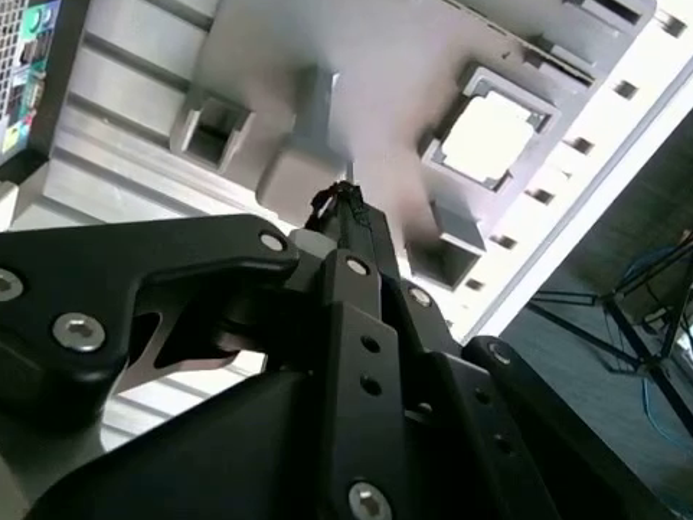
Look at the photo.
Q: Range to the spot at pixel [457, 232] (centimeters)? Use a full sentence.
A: Measured from the camera, the spot at pixel [457, 232] is 35.8 cm away.
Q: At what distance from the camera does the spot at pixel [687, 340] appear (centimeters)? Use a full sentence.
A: Seen from the camera, the spot at pixel [687, 340] lies at a depth of 120.6 cm.
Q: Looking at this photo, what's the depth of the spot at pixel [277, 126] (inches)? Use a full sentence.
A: Relative to the camera, the spot at pixel [277, 126] sits at a depth of 13.9 in.
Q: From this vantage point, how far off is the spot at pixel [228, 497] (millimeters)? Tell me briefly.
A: The depth of the spot at pixel [228, 497] is 65 mm.
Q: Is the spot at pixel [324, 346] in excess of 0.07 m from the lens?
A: yes
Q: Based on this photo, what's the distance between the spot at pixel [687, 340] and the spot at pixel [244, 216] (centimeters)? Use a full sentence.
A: The estimated distance from the spot at pixel [244, 216] to the spot at pixel [687, 340] is 131.7 cm.
